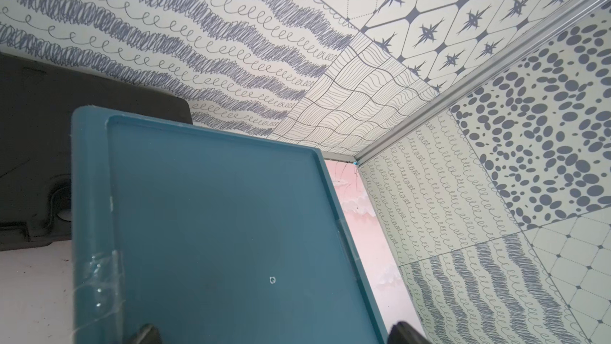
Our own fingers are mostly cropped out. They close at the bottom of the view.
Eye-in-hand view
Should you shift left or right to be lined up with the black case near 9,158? left
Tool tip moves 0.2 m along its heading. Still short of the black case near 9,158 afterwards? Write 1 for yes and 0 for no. 0
